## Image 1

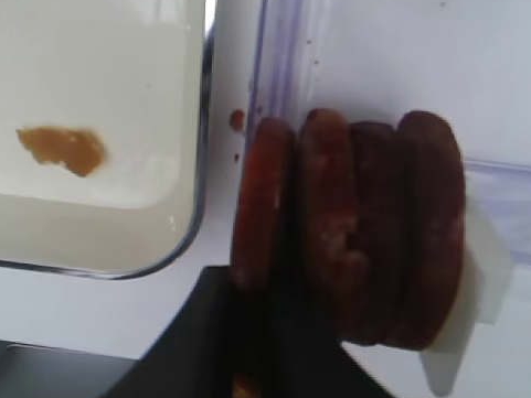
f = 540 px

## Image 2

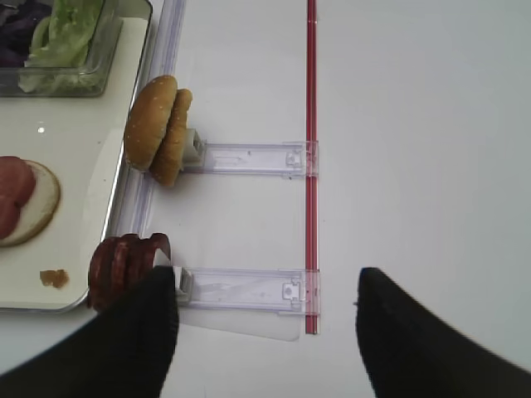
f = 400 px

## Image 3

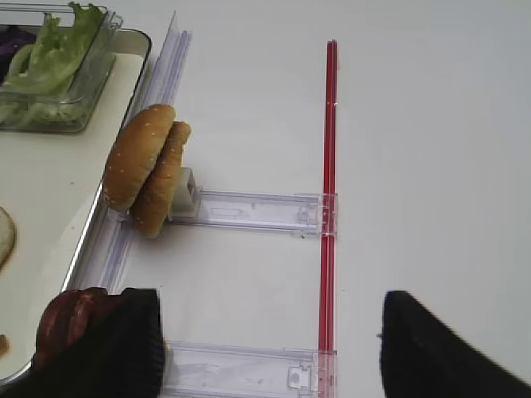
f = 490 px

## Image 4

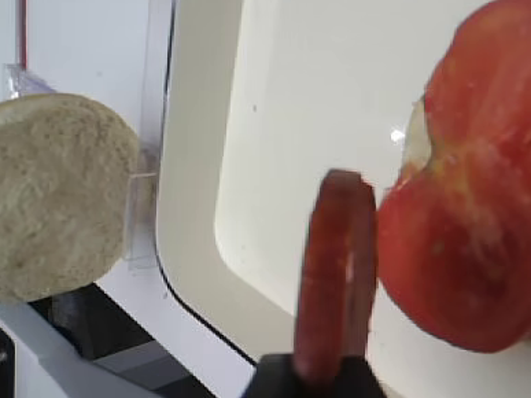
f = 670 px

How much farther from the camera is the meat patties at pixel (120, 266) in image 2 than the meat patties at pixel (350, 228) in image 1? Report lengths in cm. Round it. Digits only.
19
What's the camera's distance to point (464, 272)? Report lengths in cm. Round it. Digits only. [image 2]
35
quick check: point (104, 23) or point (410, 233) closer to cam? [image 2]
point (410, 233)
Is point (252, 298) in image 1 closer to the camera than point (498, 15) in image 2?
Yes.
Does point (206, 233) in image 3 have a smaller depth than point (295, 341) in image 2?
No.
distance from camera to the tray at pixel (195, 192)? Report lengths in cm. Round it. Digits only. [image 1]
15
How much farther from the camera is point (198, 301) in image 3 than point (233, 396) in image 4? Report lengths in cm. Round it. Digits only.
6
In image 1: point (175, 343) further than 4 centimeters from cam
Yes.
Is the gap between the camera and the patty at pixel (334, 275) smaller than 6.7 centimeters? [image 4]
No.
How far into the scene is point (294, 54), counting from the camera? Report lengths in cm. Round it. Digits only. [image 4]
24
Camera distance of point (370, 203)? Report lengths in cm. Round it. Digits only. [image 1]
12
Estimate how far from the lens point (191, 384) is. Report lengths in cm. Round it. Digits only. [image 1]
8
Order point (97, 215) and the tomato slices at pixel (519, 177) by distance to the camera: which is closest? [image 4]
tomato slices at pixel (519, 177)
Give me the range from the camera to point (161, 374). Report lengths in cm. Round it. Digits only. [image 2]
11
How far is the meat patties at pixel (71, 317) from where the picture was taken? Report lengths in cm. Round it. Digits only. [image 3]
29
